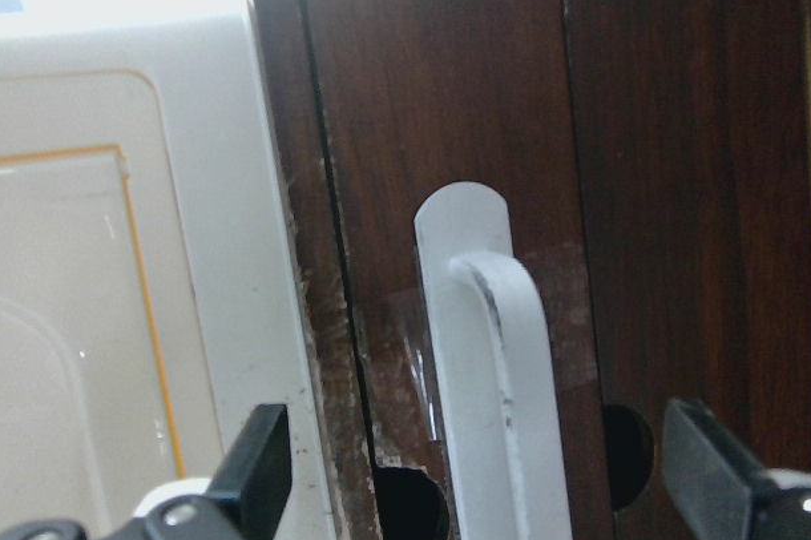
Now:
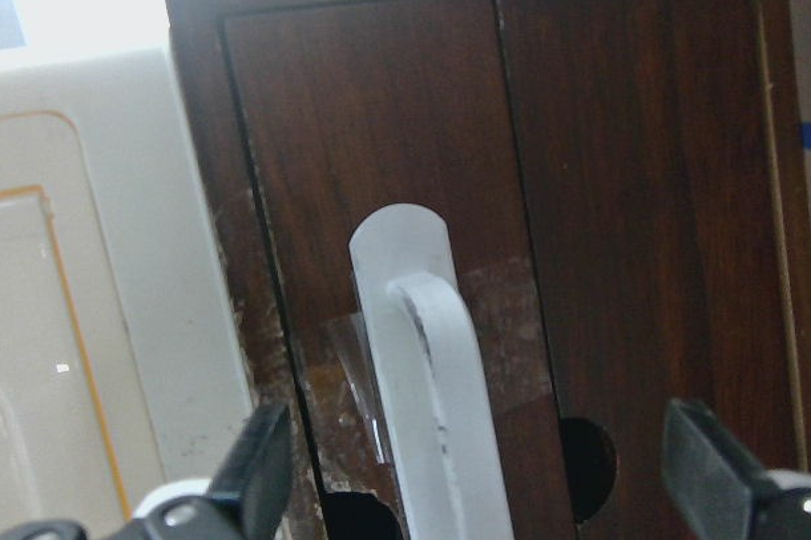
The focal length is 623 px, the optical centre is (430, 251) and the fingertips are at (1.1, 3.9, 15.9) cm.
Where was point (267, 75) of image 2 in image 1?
[344, 47]
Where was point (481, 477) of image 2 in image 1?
[543, 452]
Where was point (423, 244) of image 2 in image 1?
[485, 223]
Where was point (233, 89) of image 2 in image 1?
[310, 59]
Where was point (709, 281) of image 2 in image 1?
[749, 276]
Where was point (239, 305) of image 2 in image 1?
[306, 274]
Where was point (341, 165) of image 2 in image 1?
[409, 141]
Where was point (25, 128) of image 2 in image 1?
[106, 86]
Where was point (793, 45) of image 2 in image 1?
out of view
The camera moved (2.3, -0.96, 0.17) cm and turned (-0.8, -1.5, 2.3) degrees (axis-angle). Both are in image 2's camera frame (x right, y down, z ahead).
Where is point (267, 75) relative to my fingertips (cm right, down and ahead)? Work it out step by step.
Match in image 1: (344, 47)
Lens distortion: small
Corrected for the turn = (344, 47) rotated by (0.8, 1.5, -2.3) degrees = (352, 41)
Shift in x = 352 - 267 = 85 px
Pixels from centre = 352 - 430 = -78 px
Depth = (focal length * move right - pixels from centre * move ahead) / shift = (623 * 2.3 - (-78) * 0.17) / 85 = (1432.9 - (-13.26)) / 85 = 1446.16 / 85 = 17.0 cm
Right of the camera = (x - centre x) * depth / focal length = (267 - 430) * 17.0 / 623 = -4.4 cm
Down from the camera = (y - centre y) * depth / focal length = (75 - 251) * 17.0 / 623 = -4.8 cm
From the fingertips = (right, down, depth) - fingertips = (-4.4, -4.8, 17.0) - (1.1, 3.9, 15.9) = (-5.5, -8.7, 1.1) cm
Between the fingers? no
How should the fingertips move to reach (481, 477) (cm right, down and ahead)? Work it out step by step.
Match in image 1: (543, 452)
Lens distortion: small
Corrected for the turn = (543, 452) rotated by (0.8, 1.5, -2.3) degrees = (567, 438)
Shift in x = 567 - 481 = 86 px
Pixels from centre = 567 - 430 = 137 px
Depth = (focal length * move right - pixels from centre * move ahead) / shift = (623 * 2.3 - 137 * 0.17) / 86 = (1432.9 - 23.29) / 86 = 1409.61 / 86 = 16.4 cm
Right of the camera = (x - centre x) * depth / focal length = (481 - 430) * 16.4 / 623 = 1.3 cm
Down from the camera = (y - centre y) * depth / focal length = (477 - 251) * 16.4 / 623 = 5.9 cm
From the fingertips = (right, down, depth) - fingertips = (1.3, 5.9, 16.4) - (1.1, 3.9, 15.9) = (0.2, 2.0, 0.5) cm
Between the fingers? no
